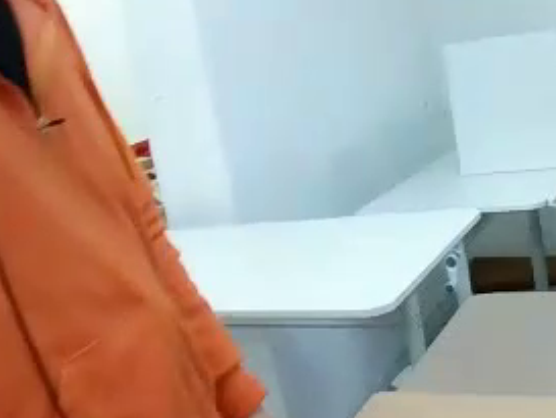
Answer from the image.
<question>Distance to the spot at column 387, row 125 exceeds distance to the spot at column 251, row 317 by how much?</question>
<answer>151 cm.</answer>
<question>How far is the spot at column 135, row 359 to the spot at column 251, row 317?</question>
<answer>72 cm.</answer>
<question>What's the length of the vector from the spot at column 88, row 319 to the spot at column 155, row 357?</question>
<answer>7 cm.</answer>
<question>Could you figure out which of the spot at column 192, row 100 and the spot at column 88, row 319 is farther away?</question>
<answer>The spot at column 192, row 100.</answer>
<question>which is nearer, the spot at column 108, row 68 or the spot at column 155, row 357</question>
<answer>The spot at column 155, row 357.</answer>
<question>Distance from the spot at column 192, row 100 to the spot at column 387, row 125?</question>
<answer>95 cm.</answer>
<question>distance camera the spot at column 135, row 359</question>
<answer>54 cm.</answer>
